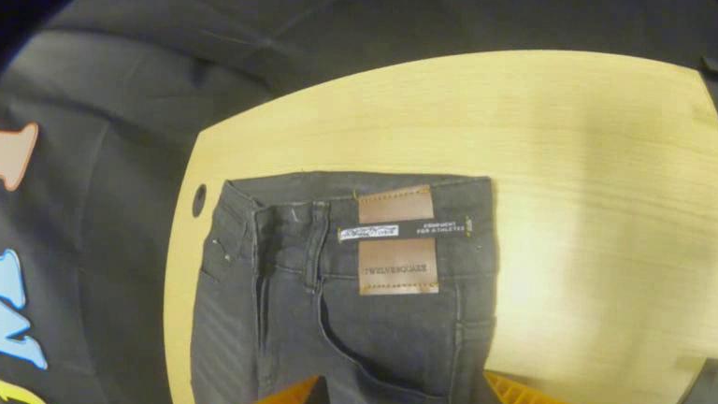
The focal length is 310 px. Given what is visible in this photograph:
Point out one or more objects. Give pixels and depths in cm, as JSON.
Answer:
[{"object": "jeans", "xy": [355, 328], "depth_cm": 17.4}]

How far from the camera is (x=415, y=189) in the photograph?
180mm

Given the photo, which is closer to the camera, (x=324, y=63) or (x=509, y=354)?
(x=509, y=354)

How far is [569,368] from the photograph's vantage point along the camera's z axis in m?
0.098

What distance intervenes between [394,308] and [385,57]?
0.457 meters

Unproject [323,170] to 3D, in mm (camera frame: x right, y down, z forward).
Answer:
(-30, -30, 245)

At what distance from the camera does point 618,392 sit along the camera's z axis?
2.94 inches

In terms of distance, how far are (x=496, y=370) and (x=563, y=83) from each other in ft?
0.657

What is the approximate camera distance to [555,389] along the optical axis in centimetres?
9.7

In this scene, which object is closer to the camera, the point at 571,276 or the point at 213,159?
the point at 571,276

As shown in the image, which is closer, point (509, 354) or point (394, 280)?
point (509, 354)

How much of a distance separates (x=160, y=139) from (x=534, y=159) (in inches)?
27.70

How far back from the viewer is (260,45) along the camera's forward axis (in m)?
0.475

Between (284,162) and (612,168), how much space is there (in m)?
0.267

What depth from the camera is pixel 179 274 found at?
42.1cm

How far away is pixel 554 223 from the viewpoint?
129mm

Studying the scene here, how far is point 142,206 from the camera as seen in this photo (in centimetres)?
53.4

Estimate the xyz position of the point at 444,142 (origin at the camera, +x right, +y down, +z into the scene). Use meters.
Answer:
(0.053, -0.045, 0.183)
